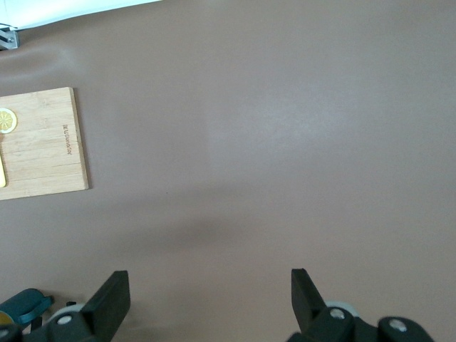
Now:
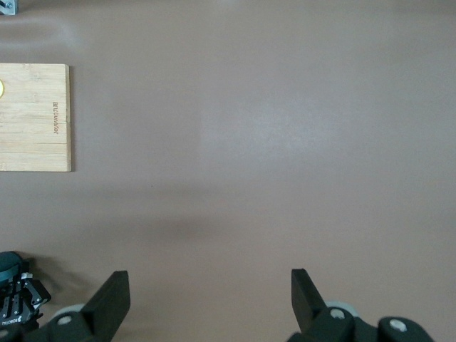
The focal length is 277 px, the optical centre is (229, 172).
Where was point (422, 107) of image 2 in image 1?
[433, 74]
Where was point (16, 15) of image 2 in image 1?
[18, 48]
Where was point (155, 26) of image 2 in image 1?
[149, 36]
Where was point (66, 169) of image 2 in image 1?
[84, 187]
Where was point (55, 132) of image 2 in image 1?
[69, 153]
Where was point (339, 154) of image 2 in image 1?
[350, 135]
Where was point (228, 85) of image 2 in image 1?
[227, 82]
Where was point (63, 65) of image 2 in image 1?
[67, 88]
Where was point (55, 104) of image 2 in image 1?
[65, 126]
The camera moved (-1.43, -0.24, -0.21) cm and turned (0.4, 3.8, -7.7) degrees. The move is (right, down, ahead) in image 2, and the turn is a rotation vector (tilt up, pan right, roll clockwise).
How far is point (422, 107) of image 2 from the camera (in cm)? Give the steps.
Match in image 1: (433, 74)
Lens distortion: small
With the camera's turn undone = (433, 74) rotated by (-0.4, -3.8, 7.7) degrees = (416, 106)
Disparity in x = 416 - 422 = -6 px, too small to triangulate
Depth by eye: about 61.0 cm
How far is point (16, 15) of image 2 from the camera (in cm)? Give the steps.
Match in image 1: (18, 48)
Lens distortion: small
With the camera's turn undone = (18, 48) rotated by (-0.4, -3.8, 7.7) degrees = (8, 14)
Disparity in x = 8 - 16 = -8 px, too small to triangulate
Depth by eye: about 60.6 cm
